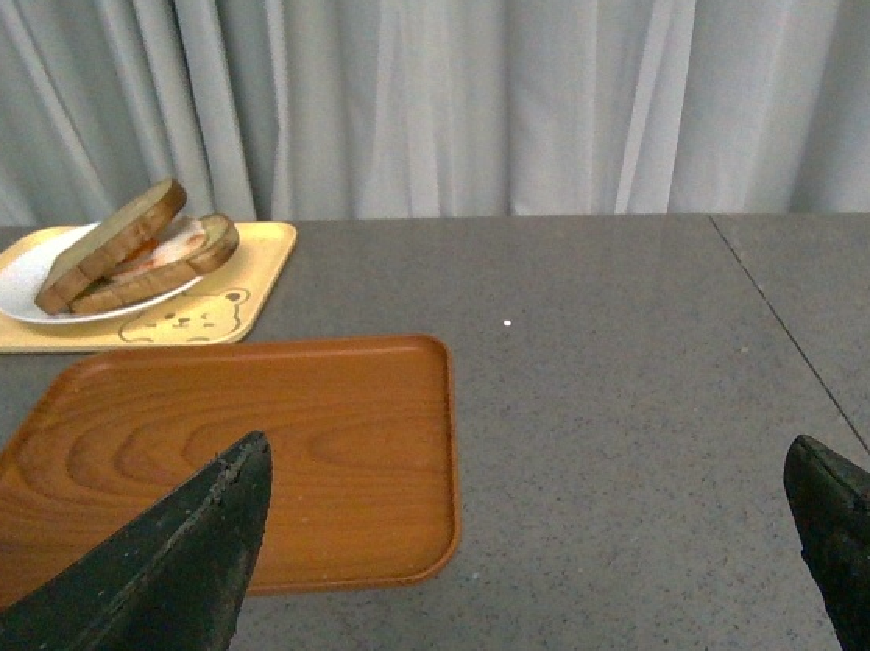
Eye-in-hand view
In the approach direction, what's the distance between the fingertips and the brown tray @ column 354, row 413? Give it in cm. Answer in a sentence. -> The forward offset of the brown tray @ column 354, row 413 from the gripper's fingertips along the approach axis is 27.8cm.
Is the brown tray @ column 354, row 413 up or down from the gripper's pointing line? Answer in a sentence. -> In the end effector's frame, pointing straight at the brown tray @ column 354, row 413 requires the gripper to move down.
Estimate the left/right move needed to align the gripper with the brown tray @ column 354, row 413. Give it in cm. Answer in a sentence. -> The TCP must translate sideways to align with the brown tray @ column 354, row 413, by 9.8cm left.
